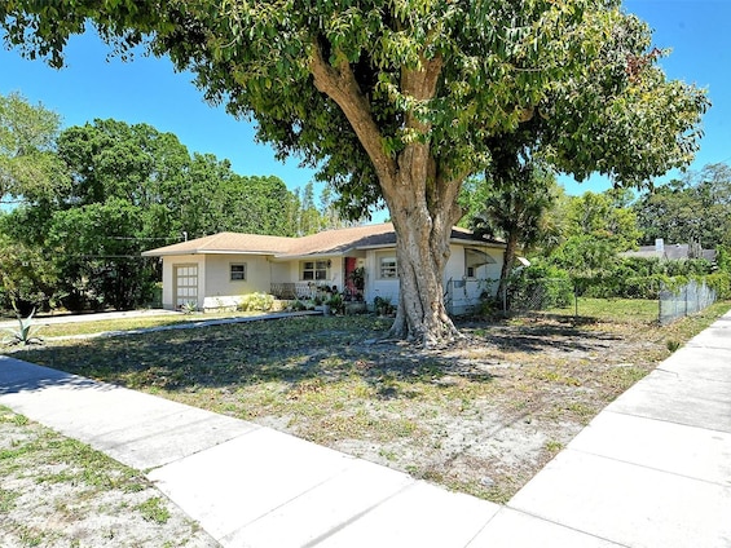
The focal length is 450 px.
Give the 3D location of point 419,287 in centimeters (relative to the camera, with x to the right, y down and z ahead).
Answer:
(133, 34, 1104)

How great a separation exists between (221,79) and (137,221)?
55.8 ft

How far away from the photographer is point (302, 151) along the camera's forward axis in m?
12.4

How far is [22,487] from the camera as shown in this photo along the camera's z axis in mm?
3603

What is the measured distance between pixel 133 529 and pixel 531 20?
875cm

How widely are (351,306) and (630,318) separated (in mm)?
10509

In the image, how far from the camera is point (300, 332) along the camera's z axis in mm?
13297

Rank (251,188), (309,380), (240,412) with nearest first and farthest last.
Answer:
(240,412)
(309,380)
(251,188)

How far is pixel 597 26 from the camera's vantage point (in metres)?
8.25

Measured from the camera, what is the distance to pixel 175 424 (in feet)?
17.0

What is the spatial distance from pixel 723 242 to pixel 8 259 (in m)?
61.5

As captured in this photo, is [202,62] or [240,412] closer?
[240,412]

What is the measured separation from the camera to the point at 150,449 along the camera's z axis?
14.5ft

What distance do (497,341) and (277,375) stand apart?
6161 mm

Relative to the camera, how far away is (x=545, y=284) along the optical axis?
805 inches

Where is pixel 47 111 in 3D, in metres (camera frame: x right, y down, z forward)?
(-15.73, -8.02, 21.56)

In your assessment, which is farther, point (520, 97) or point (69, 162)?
point (69, 162)

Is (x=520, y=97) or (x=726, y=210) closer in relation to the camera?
(x=520, y=97)

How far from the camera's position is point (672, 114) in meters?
10.6

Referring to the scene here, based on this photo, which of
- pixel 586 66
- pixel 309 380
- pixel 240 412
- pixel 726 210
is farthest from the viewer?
pixel 726 210

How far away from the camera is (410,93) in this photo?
9.54 metres

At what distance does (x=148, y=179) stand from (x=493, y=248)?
783 inches

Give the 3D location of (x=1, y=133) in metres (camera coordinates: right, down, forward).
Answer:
(-16.47, -6.36, 19.69)
